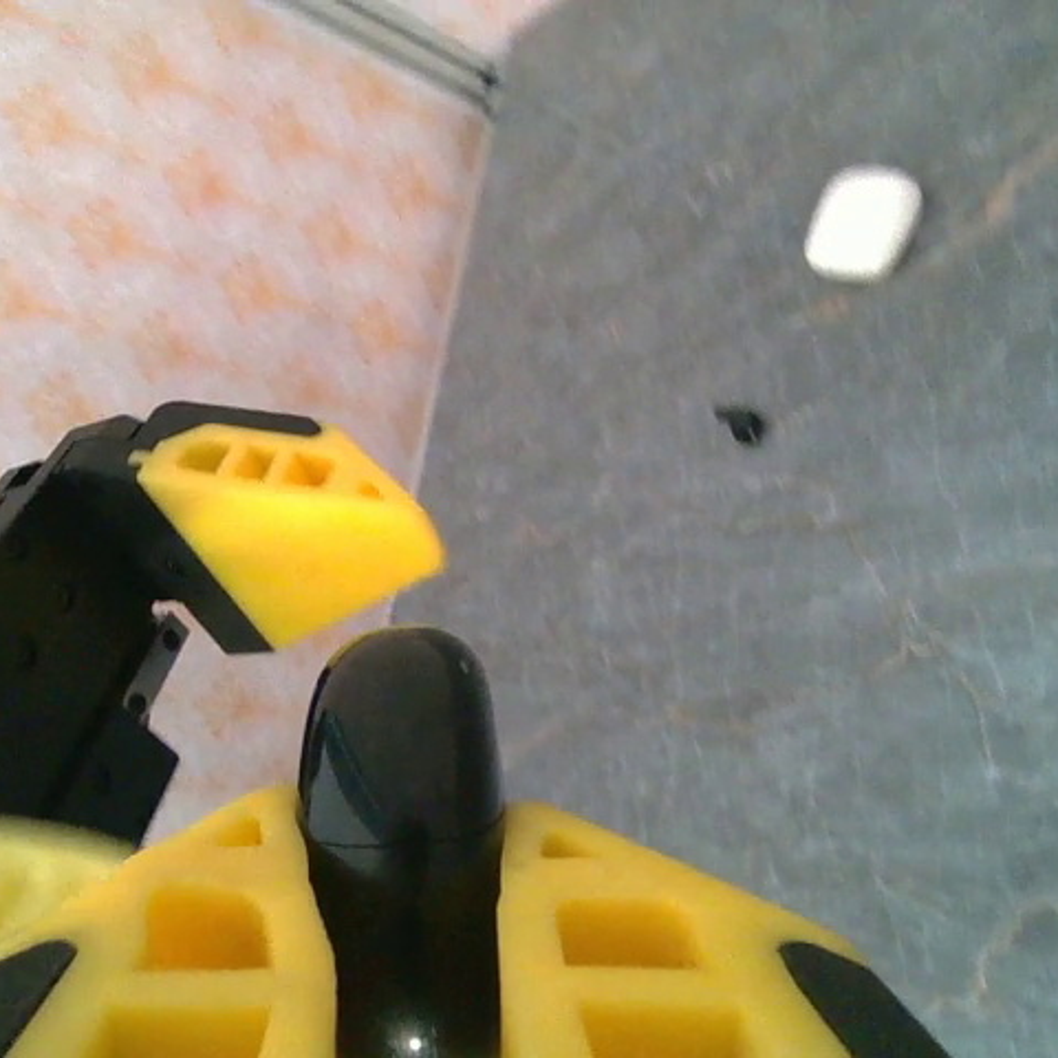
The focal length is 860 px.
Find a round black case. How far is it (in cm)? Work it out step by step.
Pixel: (400, 750)
Edges: (305, 843), (501, 843)
Span in the image = 501 - 305 = 196 px
Actual span: about 1.8 cm
Depth = focal length * actual span / span in the image = 860 * 1.8 / 196 = 7.9 cm
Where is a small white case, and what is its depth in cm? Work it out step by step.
Pixel: (865, 221)
Edges: (816, 205), (908, 241)
Span in the image = sqrt((908 - 816)^2 + (241 - 205)^2) = 99 px
Actual span: about 4.5 cm
Depth = focal length * actual span / span in the image = 860 * 4.5 / 99 = 39.1 cm
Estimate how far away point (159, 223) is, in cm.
70.8
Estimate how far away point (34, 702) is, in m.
0.17
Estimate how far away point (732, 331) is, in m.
0.45
